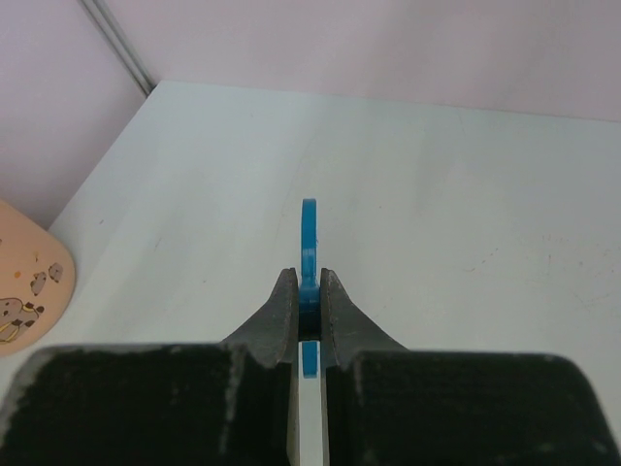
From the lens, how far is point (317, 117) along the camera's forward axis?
0.722 m

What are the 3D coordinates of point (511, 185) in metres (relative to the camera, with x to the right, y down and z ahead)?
(0.297, -0.065, 0.562)

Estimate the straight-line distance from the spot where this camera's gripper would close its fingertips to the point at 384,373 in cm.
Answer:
11.6

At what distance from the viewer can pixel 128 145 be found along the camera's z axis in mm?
798

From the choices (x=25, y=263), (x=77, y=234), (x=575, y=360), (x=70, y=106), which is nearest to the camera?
(x=575, y=360)

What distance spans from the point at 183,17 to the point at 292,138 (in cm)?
30.7

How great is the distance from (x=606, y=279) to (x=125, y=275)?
0.691 m

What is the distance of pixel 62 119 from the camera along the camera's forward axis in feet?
2.488

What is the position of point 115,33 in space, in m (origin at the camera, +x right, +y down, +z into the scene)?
(-0.410, -0.411, 0.800)

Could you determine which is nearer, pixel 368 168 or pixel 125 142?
pixel 368 168

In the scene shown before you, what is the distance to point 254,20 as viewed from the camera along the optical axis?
66.8 centimetres

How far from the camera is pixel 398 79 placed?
66.3 centimetres

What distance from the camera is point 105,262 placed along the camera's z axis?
0.646 metres

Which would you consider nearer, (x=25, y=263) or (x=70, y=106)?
(x=25, y=263)

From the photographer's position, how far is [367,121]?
0.690m

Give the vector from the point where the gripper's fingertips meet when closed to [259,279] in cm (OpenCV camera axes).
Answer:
(-7.6, 5.6, 41.9)

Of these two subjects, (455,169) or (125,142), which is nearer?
(455,169)

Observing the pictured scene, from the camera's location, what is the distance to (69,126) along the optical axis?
2.539ft

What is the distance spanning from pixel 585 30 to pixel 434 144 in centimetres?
23.9

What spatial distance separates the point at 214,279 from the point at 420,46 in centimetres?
48.4

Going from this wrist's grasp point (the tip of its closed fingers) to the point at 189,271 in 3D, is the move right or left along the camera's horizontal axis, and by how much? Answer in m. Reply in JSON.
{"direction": "left", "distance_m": 0.191}

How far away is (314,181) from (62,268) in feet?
1.405

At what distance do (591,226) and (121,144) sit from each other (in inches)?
33.49

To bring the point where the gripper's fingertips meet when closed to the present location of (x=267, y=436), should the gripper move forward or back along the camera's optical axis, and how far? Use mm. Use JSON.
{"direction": "back", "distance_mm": 97}

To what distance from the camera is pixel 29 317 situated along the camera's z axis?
21.68 inches

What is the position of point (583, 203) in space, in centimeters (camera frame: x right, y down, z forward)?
(38.0, -3.6, 52.6)

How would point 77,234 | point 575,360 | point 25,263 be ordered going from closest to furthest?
1. point 575,360
2. point 25,263
3. point 77,234
